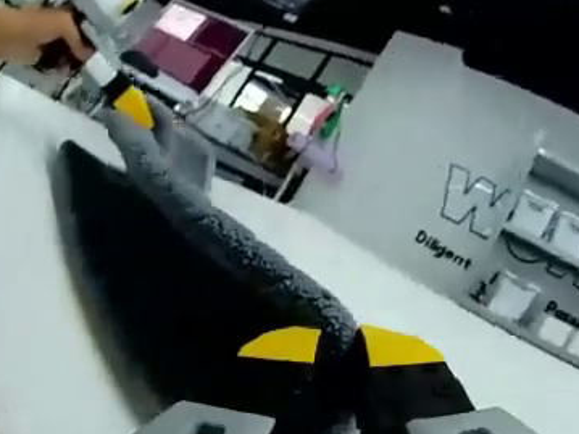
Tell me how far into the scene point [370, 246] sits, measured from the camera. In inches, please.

About 112.2 in

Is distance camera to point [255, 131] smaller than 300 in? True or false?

True

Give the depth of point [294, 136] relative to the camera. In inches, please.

About 95.6 in

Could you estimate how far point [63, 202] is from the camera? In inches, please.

About 9.4 in

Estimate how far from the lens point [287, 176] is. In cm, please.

About 274.8 cm

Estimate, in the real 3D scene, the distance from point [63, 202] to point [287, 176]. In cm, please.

About 253.6 cm

